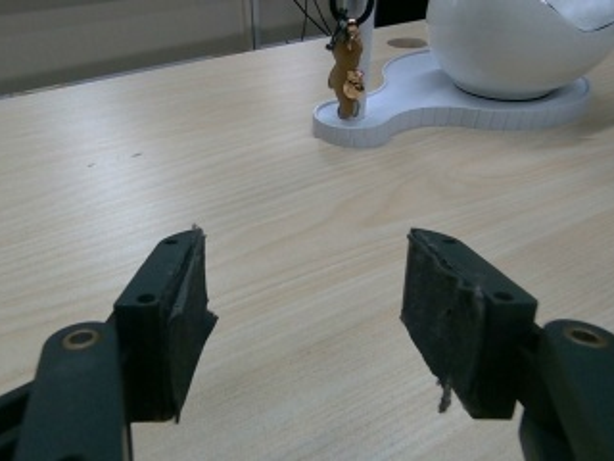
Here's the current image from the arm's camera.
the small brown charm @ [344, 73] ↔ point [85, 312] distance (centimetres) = 21.8
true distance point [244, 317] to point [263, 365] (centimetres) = 2.6
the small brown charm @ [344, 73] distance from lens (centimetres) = 28.6
